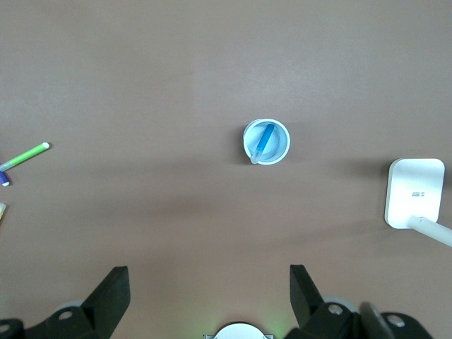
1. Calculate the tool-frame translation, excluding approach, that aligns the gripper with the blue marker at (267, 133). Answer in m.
right 0.097 m, up 0.088 m
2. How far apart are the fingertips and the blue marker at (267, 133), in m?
0.435 m
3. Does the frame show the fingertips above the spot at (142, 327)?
yes
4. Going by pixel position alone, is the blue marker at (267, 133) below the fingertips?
no
